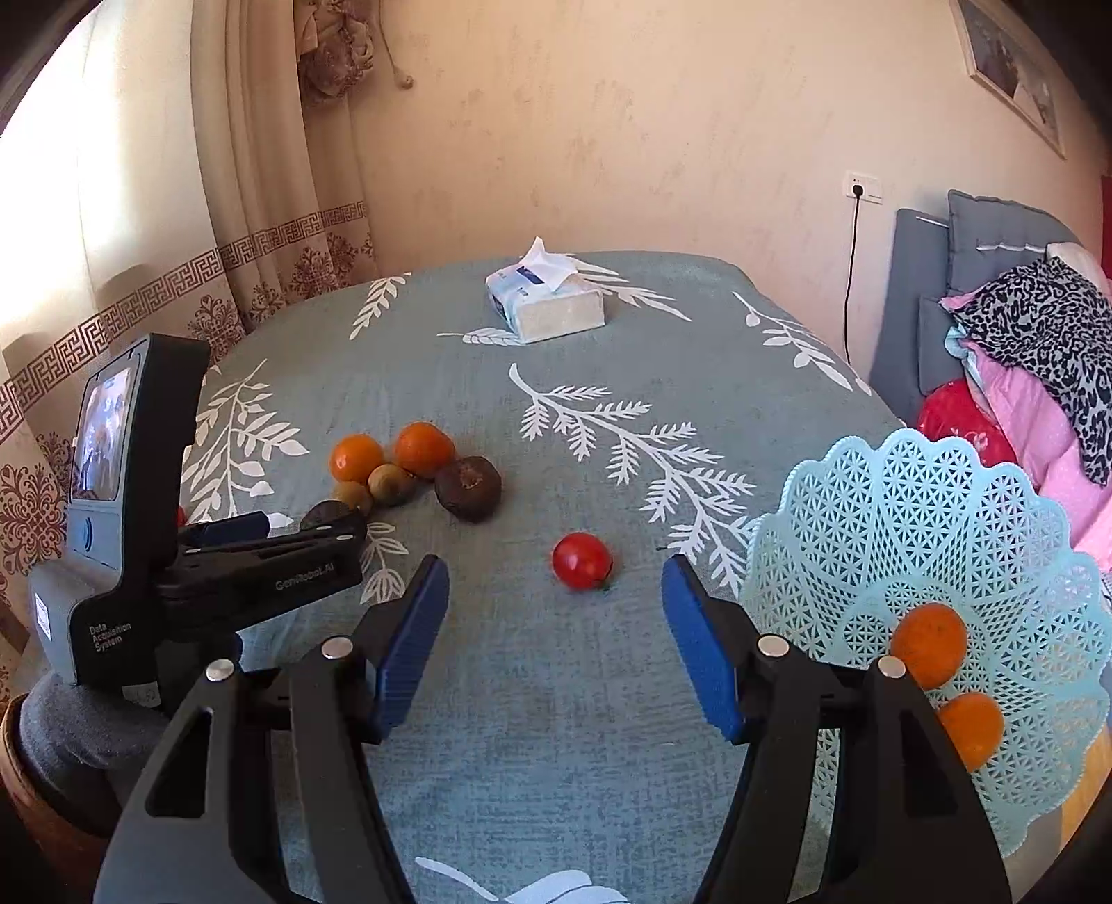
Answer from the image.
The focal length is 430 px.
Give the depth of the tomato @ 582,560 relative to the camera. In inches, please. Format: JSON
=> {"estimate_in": 7.5}
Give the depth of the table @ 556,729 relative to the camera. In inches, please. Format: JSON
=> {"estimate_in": 5.7}
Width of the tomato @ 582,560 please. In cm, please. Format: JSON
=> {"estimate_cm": 3.0}
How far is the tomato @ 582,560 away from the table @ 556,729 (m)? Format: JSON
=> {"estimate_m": 0.078}
